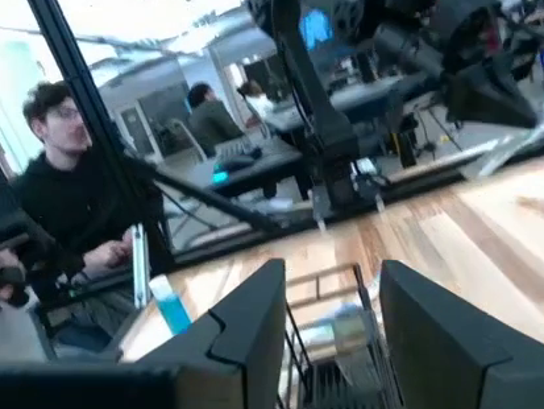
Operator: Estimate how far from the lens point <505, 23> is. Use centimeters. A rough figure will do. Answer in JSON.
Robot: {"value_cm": 40}
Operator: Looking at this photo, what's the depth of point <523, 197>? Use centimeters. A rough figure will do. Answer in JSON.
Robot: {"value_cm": 58}
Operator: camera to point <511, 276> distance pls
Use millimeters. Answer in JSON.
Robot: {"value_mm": 427}
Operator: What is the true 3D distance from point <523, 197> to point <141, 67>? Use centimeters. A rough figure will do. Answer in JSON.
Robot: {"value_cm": 471}
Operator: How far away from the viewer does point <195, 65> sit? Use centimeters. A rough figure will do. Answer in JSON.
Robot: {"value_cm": 471}
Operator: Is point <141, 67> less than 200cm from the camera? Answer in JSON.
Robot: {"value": false}
